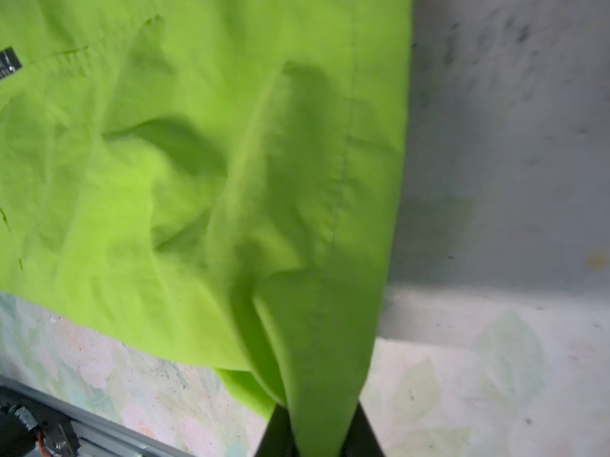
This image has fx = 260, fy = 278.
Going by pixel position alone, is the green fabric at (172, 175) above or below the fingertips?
above

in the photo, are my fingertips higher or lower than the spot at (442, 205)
lower

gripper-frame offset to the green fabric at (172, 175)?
left by 6.7 centimetres; up by 5.7 centimetres; forward by 6.4 centimetres

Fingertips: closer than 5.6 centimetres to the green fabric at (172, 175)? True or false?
false

